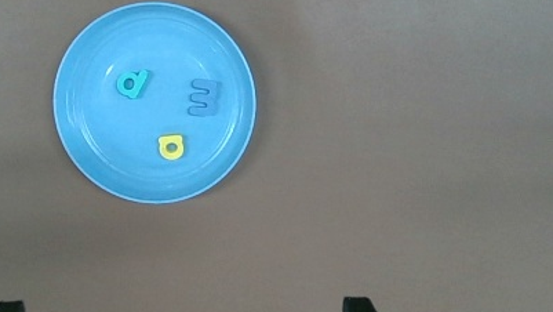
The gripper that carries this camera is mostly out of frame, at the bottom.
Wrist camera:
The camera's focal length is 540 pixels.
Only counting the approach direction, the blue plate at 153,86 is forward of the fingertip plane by 38 centimetres.
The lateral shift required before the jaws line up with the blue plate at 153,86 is 6 centimetres left.
